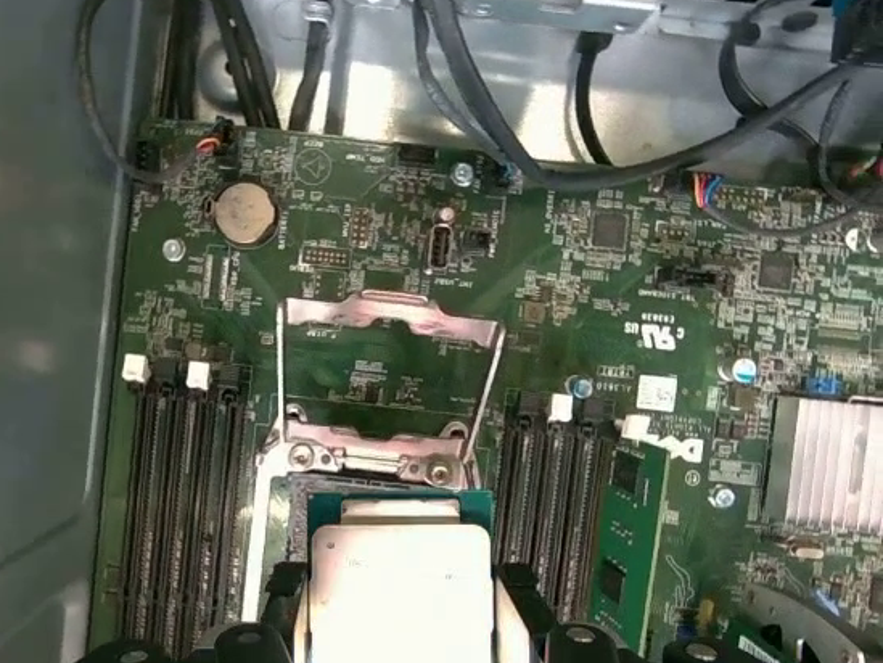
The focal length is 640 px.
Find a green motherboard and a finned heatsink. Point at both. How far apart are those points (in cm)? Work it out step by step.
Green motherboard: pixel (674, 324), depth ≈ 21.6 cm
Finned heatsink: pixel (824, 485), depth ≈ 20.6 cm
Offset across the image ≈ 6.9 cm
Depth offset = 21.6 - 20.6 = 1.0 cm
Distance = √(offset across the image² + depth offset²) = √(6.9² + 1.0²) = 7.0 cm
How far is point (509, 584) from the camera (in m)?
0.138
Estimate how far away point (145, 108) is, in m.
0.220
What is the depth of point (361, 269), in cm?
21.7
